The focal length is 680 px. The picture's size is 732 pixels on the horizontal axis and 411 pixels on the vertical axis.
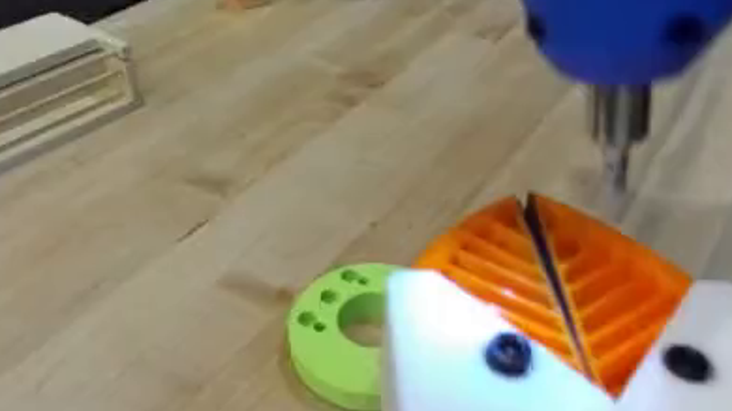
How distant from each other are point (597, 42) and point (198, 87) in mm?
513

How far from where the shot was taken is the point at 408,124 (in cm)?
53.7

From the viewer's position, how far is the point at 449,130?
532 mm

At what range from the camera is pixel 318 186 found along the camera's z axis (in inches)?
18.67

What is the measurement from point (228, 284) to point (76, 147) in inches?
7.87

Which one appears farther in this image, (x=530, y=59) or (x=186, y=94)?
(x=530, y=59)

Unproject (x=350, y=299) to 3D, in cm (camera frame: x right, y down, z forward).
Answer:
(-0.9, 5.0, 36.7)

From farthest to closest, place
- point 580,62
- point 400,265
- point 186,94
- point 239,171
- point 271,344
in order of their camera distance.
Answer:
point 186,94 → point 239,171 → point 400,265 → point 271,344 → point 580,62

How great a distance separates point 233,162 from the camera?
498 mm

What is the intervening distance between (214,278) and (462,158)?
202mm

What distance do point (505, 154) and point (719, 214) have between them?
147mm

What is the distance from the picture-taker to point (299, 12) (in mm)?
707

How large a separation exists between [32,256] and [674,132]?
466 millimetres

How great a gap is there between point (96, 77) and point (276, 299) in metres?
0.271

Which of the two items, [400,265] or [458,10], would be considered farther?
[458,10]

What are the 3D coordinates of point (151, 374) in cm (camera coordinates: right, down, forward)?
(-11.0, 8.7, 35.2)

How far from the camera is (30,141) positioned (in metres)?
0.501

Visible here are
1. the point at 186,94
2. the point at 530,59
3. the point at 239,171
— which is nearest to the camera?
the point at 239,171

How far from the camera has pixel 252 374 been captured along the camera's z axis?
0.353m

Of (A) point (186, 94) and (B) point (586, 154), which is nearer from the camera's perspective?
(B) point (586, 154)

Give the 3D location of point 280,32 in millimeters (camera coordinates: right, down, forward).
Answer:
(-84, -171, 670)

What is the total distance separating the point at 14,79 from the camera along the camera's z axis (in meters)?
0.499

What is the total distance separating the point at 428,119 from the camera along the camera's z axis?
545mm
